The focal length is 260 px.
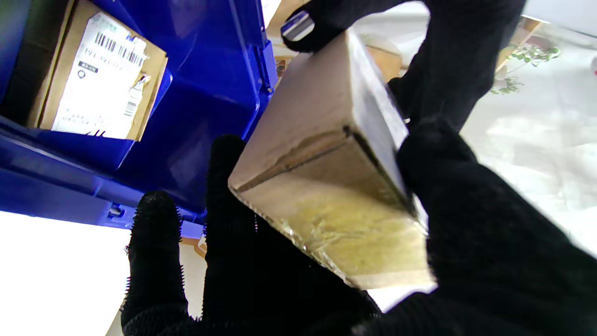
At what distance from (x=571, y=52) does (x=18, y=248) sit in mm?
1560

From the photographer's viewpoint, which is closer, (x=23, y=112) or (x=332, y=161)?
(x=332, y=161)

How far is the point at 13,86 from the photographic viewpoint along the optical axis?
0.187m

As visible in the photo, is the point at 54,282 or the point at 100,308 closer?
the point at 54,282

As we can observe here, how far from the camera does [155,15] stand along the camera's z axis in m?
0.247

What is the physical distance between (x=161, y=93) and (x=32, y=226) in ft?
0.639

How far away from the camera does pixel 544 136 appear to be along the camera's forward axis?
68.6 centimetres

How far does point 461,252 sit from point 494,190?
0.017 metres

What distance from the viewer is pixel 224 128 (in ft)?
1.037

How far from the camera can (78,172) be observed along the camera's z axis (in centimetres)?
12.8

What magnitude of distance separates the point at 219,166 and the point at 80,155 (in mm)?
230

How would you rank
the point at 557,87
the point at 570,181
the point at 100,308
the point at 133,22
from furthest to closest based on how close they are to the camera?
the point at 557,87 → the point at 570,181 → the point at 100,308 → the point at 133,22

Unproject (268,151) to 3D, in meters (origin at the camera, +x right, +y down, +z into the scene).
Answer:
(-0.008, -0.007, 0.085)

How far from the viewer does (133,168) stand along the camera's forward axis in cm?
29.6

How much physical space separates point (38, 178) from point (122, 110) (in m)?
0.178

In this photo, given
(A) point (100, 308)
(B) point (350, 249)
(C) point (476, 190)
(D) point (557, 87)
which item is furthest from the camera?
(D) point (557, 87)

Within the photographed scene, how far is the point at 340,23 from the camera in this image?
0.414 feet

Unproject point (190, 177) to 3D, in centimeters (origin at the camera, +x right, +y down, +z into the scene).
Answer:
(-11.8, 0.7, 29.4)

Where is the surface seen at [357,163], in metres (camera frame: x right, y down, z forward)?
(0.017, -0.002, 0.068)

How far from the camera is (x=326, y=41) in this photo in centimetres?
13.2

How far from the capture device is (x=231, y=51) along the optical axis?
0.261 meters

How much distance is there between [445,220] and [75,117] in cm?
27.6

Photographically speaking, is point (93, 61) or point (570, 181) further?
point (570, 181)
